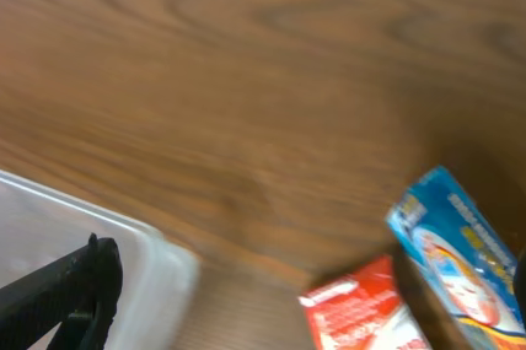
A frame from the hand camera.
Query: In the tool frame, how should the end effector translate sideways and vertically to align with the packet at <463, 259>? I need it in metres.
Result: Right by 0.080 m and down by 0.086 m
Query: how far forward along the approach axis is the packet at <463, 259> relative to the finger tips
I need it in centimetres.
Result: 9.7 cm
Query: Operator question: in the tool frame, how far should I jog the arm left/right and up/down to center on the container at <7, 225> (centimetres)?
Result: Left by 27.3 cm and down by 15.1 cm
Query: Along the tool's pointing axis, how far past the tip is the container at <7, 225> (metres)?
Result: 0.206 m
